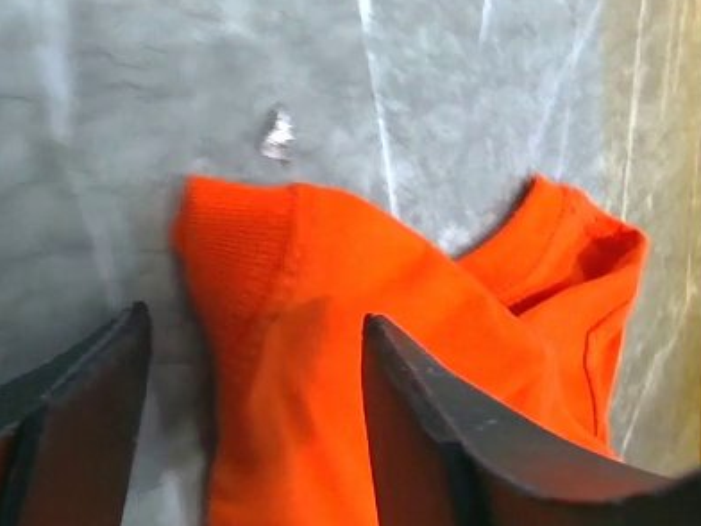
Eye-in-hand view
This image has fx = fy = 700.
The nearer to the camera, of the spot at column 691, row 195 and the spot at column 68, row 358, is the spot at column 68, row 358.
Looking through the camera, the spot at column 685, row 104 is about 42.7 centimetres away.
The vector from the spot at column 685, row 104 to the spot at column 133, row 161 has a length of 37.8 centimetres.
